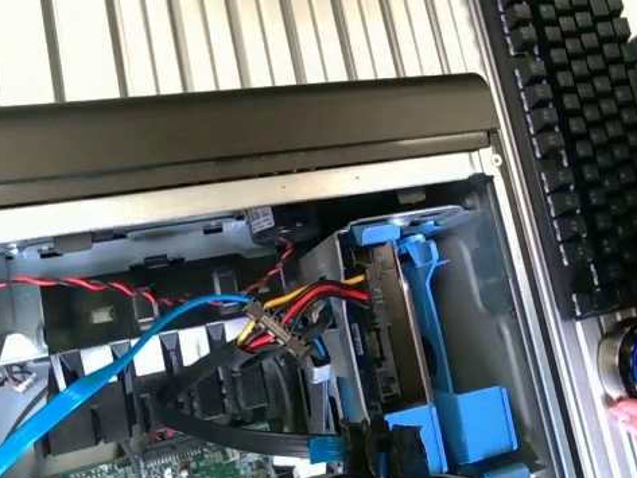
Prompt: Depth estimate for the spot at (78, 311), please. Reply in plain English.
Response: Around 22.9 cm.

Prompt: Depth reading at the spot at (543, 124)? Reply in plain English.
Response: About 39.2 cm.

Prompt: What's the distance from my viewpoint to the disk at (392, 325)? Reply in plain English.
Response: The disk at (392, 325) sits about 20.8 cm away.

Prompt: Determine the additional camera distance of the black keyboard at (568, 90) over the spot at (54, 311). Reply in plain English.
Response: Close to 18.1 cm.

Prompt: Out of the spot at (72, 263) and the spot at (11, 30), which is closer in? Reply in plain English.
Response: The spot at (72, 263).

